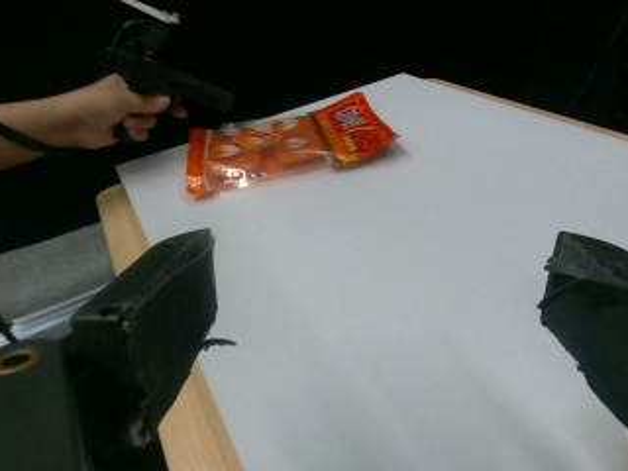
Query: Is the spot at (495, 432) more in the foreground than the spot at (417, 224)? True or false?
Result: True.
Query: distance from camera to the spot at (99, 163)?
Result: 132.2 cm.
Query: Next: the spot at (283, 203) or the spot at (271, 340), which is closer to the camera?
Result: The spot at (271, 340).
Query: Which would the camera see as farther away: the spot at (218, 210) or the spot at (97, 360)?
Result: The spot at (218, 210).
